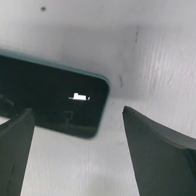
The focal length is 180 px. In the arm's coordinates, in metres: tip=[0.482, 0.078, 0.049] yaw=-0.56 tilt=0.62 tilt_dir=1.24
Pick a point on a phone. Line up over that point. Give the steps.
Phone: at (36, 92)
Going straight down, the gripper lands at: (83, 100)
Gap right in the picture: about -0.047 m
Gap up in the picture: about 0.006 m
Picture right, in the arm's axes = (cos(yaw), sin(yaw)) = (cos(-0.56), sin(-0.56)) = (0.847, -0.531)
Picture up, in the arm's axes = (-sin(yaw), cos(yaw)) = (0.531, 0.847)
Move = gap right * picture right + gap up * picture up = -0.047 * (0.847, -0.531) + 0.006 * (0.531, 0.847) = (-0.037, 0.030) m
New position = tip + move = (0.482, 0.078) + (-0.037, 0.030) = (0.445, 0.108) m
Length of the move = sqrt((-0.037)^2 + 0.030^2) = 0.048 m
Lined up already (within 0.02 m)? 0.048 >= 0.02, so no
